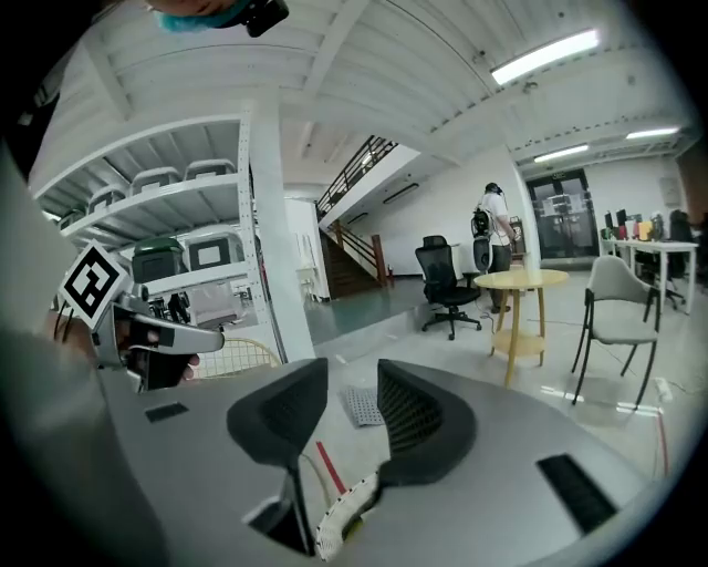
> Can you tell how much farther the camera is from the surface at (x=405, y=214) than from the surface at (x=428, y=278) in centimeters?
257
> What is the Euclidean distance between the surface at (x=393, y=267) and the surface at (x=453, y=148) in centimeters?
374
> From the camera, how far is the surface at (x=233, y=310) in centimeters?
151
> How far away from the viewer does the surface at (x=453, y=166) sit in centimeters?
306
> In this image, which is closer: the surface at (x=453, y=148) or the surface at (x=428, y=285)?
surface at (x=428, y=285)
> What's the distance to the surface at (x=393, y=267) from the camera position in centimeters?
551
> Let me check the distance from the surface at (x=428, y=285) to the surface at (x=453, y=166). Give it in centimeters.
335
